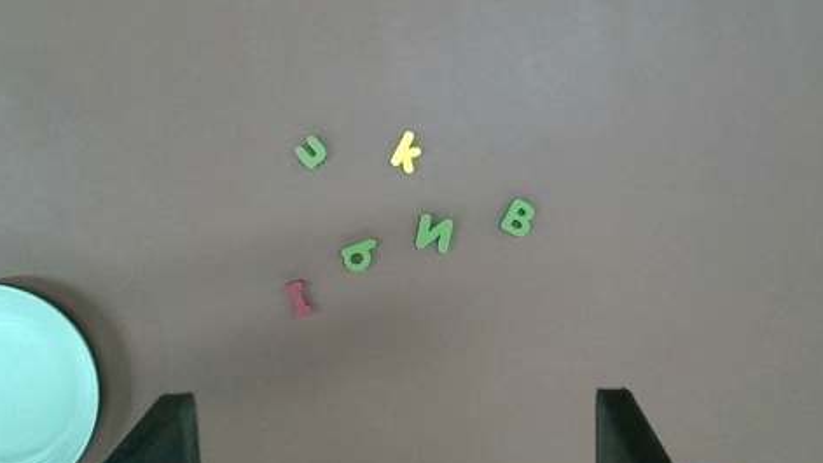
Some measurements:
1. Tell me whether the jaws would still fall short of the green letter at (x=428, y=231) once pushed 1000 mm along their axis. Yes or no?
No
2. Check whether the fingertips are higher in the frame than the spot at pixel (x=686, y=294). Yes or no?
No
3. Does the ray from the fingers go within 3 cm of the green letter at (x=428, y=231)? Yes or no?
No
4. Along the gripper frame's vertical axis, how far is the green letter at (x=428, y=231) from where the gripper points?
Down 61 mm
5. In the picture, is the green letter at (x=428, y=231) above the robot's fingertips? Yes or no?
Yes
